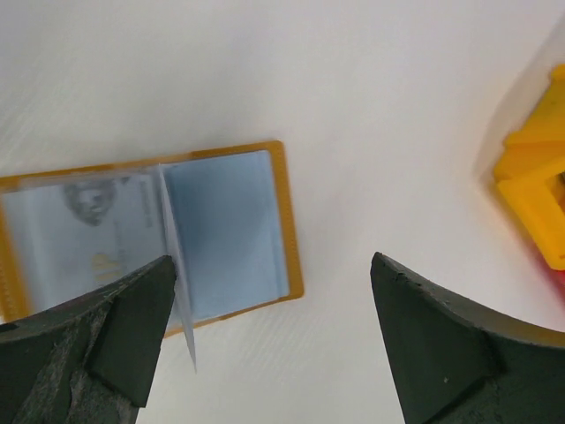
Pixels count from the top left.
1. You're trying to reach the card holder @ <221, 199>. Move left or right?
Left
2. How far ahead of your fingertips is the card holder @ <221, 199>, counting only the way the gripper faces? (Unit: inches)
~2.3 in
